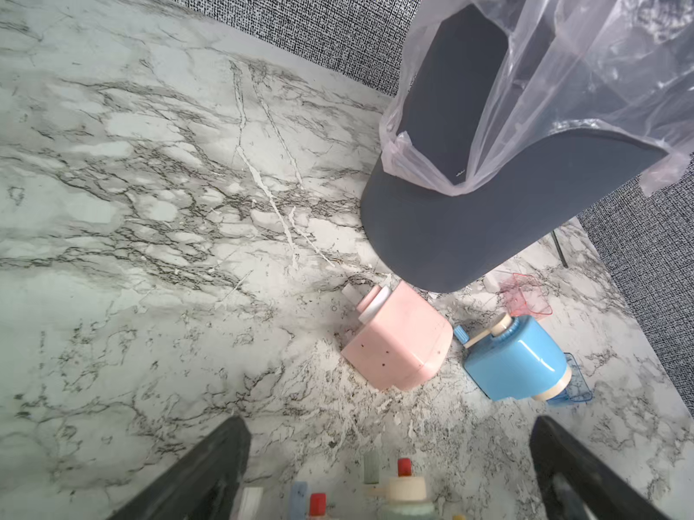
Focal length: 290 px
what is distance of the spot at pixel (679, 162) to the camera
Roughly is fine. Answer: 18 cm
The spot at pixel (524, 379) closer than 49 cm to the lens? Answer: Yep
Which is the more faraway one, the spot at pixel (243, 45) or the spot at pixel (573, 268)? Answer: The spot at pixel (573, 268)
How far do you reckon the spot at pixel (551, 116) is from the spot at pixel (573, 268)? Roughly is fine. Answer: 48 cm
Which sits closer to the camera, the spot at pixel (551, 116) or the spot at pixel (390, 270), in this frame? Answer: The spot at pixel (551, 116)
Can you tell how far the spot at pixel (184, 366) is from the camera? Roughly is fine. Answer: 22 cm
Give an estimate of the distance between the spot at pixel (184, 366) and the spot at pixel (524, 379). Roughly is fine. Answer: 28 cm
